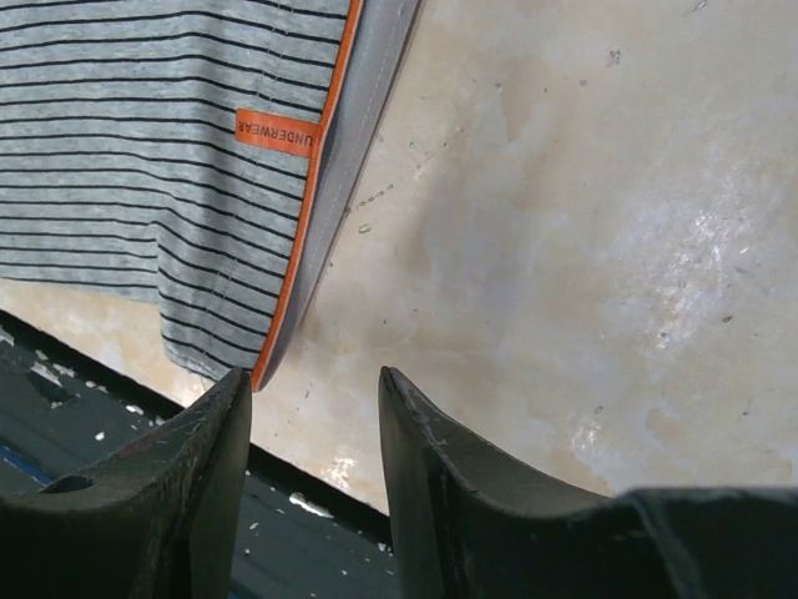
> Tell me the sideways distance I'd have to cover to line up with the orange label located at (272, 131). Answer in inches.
0.5in left
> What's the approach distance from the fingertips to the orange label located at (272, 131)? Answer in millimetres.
67mm
